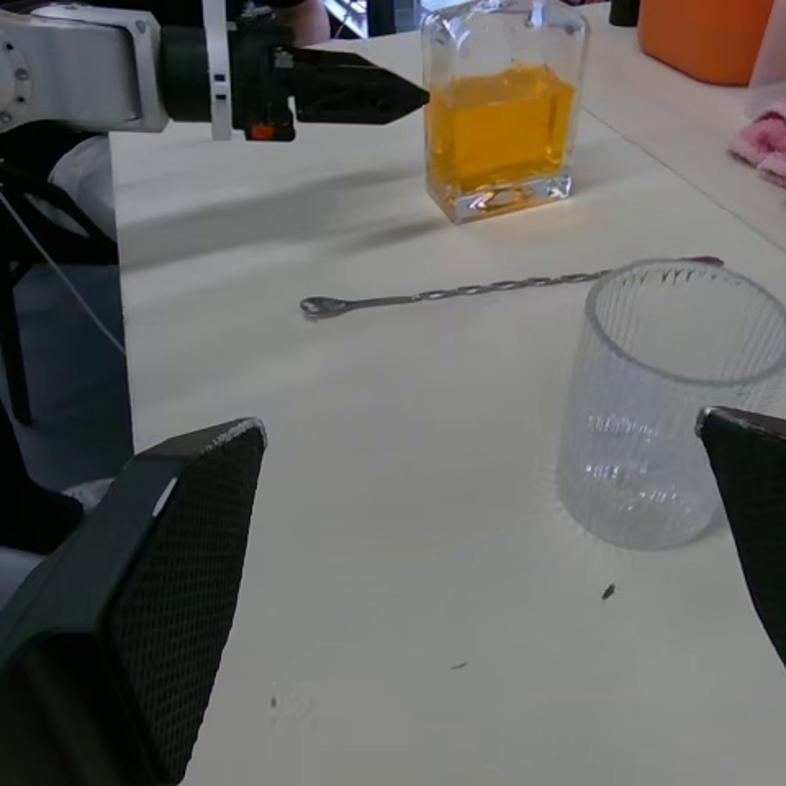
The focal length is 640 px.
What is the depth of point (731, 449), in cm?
9.5
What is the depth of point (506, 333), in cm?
34.5
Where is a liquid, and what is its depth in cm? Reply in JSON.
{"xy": [496, 130], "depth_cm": 39.1}
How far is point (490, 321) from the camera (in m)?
0.35
